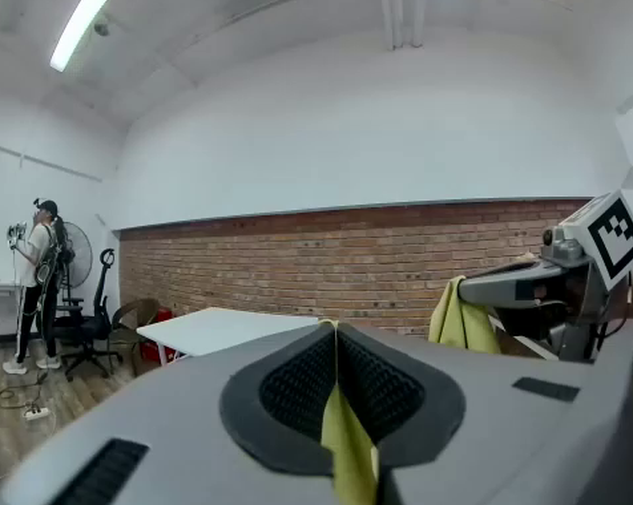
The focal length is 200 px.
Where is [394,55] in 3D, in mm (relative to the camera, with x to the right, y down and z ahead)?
(605, -1589, 1091)

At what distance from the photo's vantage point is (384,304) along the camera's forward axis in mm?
1303

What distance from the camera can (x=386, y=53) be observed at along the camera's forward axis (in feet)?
3.643

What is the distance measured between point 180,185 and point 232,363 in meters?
2.225

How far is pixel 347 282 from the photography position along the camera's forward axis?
1.381 metres

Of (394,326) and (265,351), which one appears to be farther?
(394,326)

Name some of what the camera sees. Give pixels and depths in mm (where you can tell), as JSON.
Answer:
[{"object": "table", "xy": [240, 331], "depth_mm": 1027}, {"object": "tablecloth", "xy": [342, 445]}]

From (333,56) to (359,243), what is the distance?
1635mm

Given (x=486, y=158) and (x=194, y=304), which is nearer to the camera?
(x=486, y=158)

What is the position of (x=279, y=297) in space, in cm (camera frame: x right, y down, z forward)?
(-28.1, 34.3, 154.2)

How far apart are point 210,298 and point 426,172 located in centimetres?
202.3

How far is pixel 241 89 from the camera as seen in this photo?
60.41 inches

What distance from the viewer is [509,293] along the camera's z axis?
133mm

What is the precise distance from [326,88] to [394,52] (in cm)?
67.5

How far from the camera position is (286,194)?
136.9 centimetres

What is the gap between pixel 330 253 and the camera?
141.8 centimetres

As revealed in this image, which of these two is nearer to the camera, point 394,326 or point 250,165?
point 394,326

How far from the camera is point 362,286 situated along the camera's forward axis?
4.429 feet
